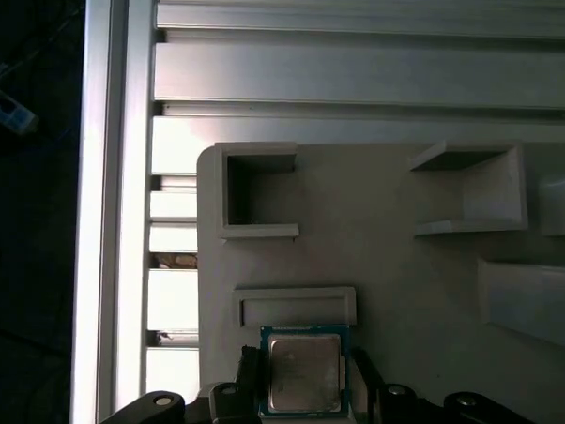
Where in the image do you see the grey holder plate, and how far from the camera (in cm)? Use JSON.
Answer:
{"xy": [402, 274], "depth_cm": 18.6}

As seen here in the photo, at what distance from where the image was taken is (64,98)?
1.03m

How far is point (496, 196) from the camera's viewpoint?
0.16 meters

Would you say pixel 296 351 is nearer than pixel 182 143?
Yes

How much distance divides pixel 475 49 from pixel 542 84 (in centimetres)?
4.1

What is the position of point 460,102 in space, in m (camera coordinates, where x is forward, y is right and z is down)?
(0.201, 0.096, -0.059)

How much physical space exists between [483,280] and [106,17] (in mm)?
240

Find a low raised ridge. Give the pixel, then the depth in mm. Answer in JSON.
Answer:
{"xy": [296, 306], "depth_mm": 175}

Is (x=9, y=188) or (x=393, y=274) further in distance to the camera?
(x=9, y=188)

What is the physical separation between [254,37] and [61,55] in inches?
42.97

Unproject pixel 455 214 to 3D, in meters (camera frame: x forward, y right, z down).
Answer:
(0.189, 0.088, 0.001)

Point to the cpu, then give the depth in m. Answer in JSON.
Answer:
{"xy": [303, 371], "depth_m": 0.150}

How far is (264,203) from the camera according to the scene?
186mm

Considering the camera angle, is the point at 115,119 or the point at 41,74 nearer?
the point at 115,119

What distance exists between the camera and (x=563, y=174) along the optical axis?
0.19 meters

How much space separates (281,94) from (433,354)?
6.10 inches

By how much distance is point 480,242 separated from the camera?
0.19 m

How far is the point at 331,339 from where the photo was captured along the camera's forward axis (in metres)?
0.15

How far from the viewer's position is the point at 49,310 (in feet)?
3.23

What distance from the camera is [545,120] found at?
0.20 metres
